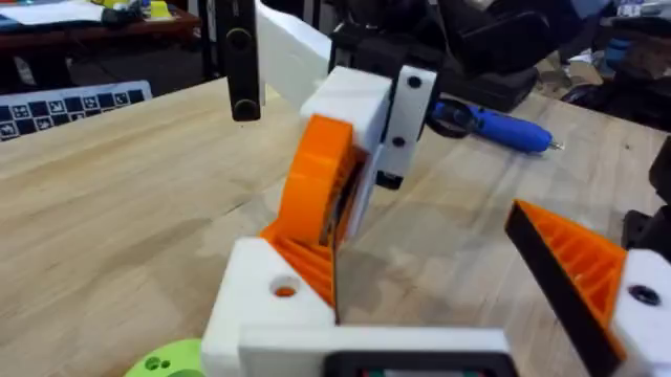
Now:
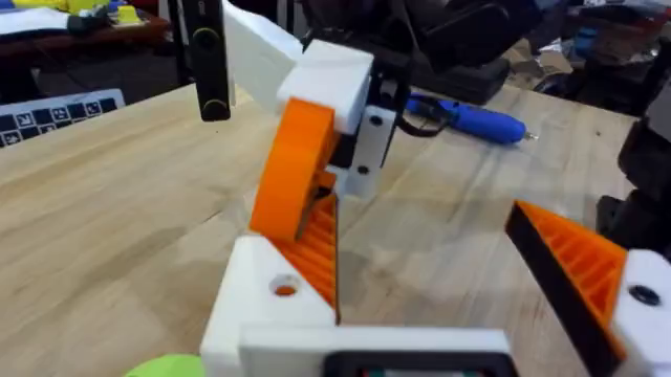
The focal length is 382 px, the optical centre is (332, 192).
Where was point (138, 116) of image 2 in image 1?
[166, 108]
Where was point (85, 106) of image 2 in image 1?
[114, 96]
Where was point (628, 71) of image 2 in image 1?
[661, 86]
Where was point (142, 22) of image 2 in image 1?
[172, 17]
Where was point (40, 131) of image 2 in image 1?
[70, 118]
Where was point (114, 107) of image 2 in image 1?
[142, 98]
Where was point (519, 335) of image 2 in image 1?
[537, 345]
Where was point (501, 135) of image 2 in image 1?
[526, 143]
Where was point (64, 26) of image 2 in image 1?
[99, 18]
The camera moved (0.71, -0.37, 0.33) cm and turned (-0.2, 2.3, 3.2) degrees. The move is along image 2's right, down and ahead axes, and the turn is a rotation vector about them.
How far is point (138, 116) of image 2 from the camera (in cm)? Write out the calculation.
Match in image 1: (166, 108)
Lens distortion: small
With the camera's turn undone = (166, 108) rotated by (0.2, -2.3, -3.2) degrees = (143, 115)
Parallax in x = 143 - 138 = 5 px, too small to triangulate
Depth ≈ 61.1 cm
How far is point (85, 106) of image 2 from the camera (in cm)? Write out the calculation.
Match in image 1: (114, 96)
Lens distortion: small
With the camera's turn undone = (114, 96) rotated by (0.2, -2.3, -3.2) degrees = (88, 105)
Parallax in x = 88 - 85 = 3 px, too small to triangulate
Depth ≈ 138.9 cm
